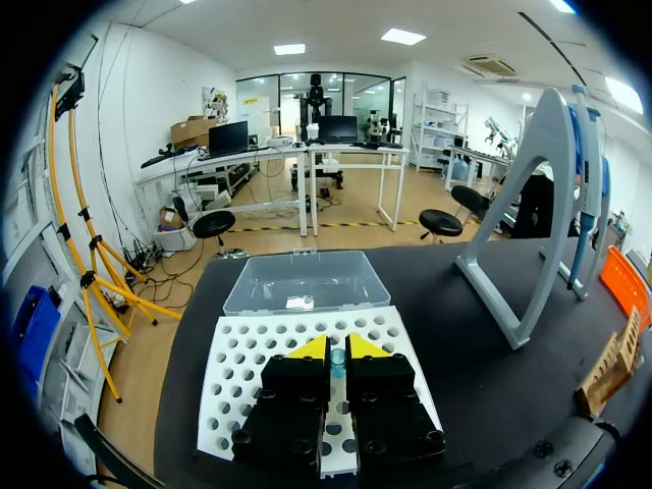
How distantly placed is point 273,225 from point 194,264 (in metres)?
0.83

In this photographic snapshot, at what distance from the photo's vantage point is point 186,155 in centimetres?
122.2

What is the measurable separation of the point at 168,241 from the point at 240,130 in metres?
1.16

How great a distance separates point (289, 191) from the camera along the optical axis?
2804 mm

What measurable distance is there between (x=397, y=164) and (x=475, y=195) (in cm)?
351.3

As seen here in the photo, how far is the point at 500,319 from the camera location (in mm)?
197

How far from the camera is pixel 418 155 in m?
3.91

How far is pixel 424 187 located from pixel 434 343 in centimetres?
336.3

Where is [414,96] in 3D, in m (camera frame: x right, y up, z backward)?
(1.613, 3.314, -3.397)

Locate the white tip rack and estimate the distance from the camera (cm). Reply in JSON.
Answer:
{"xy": [243, 356], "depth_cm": 11.5}

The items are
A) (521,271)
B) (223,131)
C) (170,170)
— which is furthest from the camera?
(223,131)

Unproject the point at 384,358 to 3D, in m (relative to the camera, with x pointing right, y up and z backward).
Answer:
(0.021, -0.044, -0.084)

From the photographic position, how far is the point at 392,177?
3445 millimetres

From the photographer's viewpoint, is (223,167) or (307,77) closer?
(223,167)

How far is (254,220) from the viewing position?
2.07m

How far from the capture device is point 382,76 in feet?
13.40

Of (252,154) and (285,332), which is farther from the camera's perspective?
(252,154)

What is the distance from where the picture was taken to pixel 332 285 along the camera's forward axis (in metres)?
0.23
